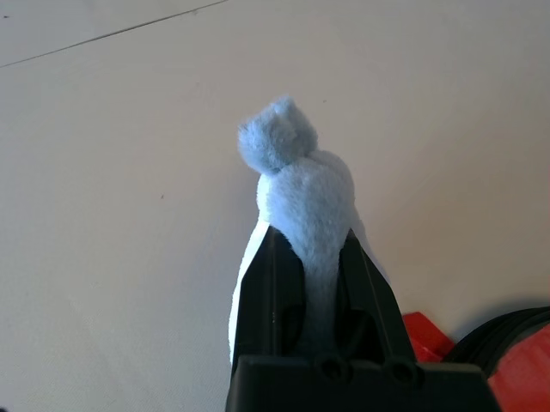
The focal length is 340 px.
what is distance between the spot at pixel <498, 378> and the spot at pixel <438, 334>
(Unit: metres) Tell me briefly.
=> Best guess: 0.028 metres.
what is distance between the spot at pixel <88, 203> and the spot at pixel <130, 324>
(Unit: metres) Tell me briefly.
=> Best guess: 0.068 metres.
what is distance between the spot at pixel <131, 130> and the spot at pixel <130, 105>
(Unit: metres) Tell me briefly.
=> Best guess: 0.019 metres.
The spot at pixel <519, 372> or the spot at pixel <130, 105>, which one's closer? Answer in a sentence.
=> The spot at pixel <519, 372> is closest.
